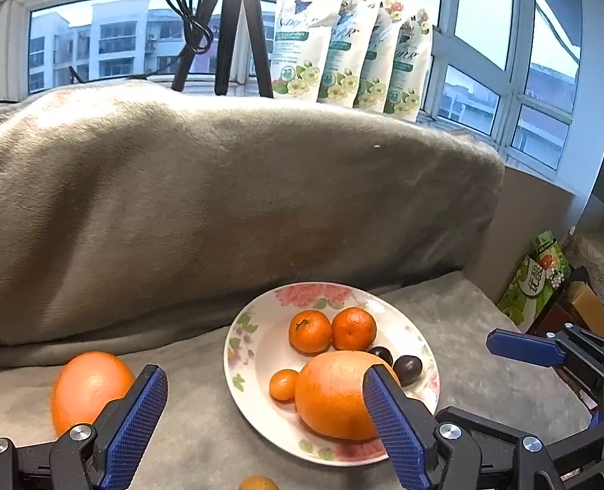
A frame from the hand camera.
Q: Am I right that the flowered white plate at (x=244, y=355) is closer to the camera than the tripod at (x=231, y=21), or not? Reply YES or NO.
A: YES
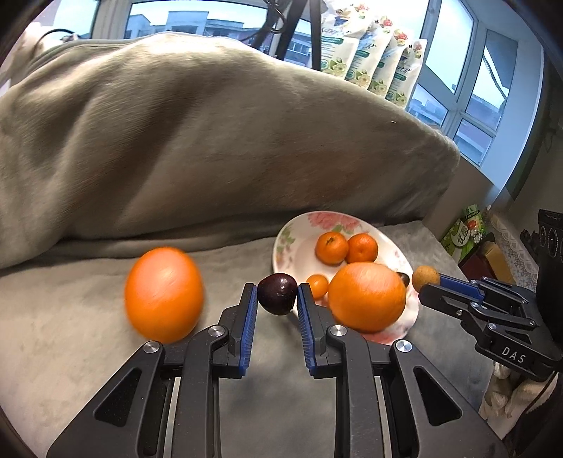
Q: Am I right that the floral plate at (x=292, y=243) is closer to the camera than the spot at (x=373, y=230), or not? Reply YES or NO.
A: YES
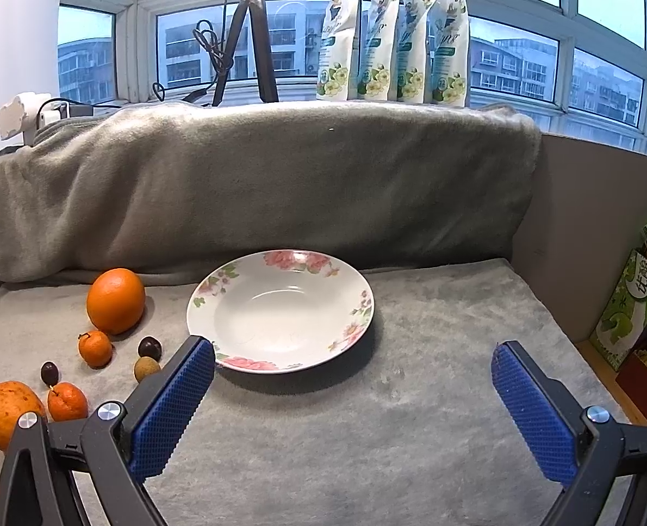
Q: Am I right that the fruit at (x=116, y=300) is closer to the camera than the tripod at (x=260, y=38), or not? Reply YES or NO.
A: YES
